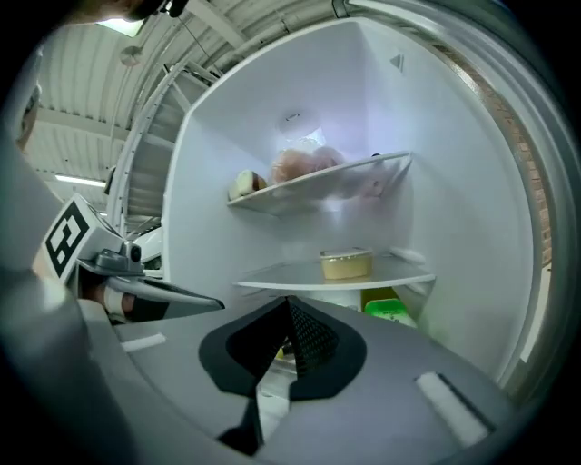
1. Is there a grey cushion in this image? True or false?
false
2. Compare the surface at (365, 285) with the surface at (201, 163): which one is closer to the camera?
the surface at (365, 285)
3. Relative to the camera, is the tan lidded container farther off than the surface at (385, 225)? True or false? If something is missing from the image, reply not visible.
false
